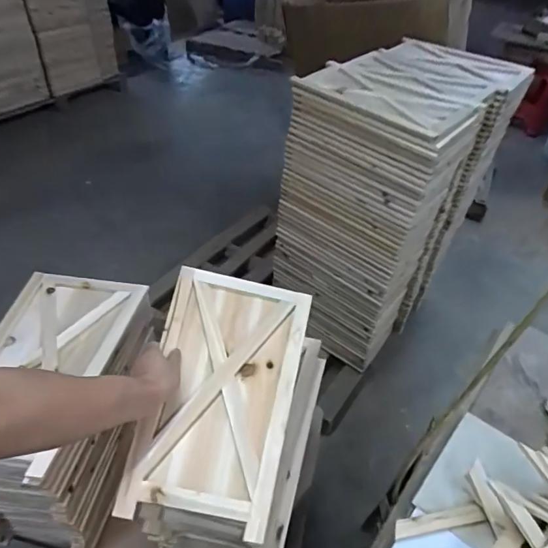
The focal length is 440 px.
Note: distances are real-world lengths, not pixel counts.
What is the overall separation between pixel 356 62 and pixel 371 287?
68.6 centimetres

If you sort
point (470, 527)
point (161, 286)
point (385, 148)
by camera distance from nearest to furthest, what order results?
point (470, 527), point (385, 148), point (161, 286)

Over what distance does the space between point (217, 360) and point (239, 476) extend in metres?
0.20

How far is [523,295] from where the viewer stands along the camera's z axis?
6.289ft

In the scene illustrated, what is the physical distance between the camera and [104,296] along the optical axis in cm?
96.8

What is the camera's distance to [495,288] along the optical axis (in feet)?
6.58

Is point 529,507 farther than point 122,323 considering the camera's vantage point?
No

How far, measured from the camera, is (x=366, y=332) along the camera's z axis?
1489 mm

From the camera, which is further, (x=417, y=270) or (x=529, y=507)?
(x=417, y=270)

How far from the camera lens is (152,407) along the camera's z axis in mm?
601

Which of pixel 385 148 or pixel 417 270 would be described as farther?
pixel 417 270

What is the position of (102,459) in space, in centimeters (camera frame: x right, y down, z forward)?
(-35.1, 38.2, 86.2)

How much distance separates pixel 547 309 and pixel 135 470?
1.87 metres

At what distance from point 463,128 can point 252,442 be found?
0.93m

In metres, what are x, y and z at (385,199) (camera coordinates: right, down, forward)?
(0.296, -0.188, 1.226)

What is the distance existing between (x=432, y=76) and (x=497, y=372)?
89.0cm

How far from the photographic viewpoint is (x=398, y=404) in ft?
5.44

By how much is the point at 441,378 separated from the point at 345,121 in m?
1.04

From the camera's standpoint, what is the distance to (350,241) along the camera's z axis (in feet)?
4.53

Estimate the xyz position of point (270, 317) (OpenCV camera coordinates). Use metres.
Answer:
(-0.008, 0.086, 0.824)

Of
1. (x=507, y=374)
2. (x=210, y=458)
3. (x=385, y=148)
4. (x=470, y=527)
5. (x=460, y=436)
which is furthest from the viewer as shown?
(x=385, y=148)

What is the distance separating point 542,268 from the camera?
2080 millimetres

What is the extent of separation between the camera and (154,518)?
2.190 feet
